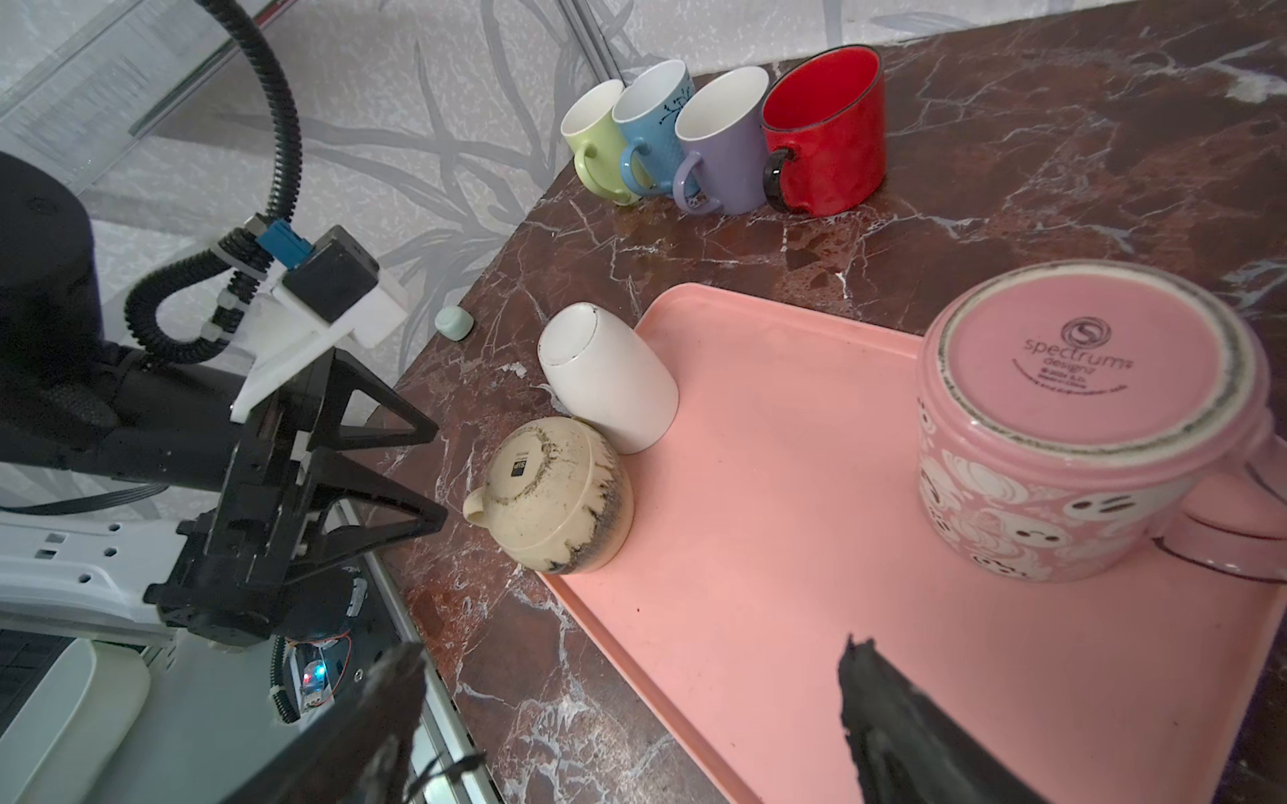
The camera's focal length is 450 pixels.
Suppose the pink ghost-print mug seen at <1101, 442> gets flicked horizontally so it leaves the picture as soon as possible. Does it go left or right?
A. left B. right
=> B.
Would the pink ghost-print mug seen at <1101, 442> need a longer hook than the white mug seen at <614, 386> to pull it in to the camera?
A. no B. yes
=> A.
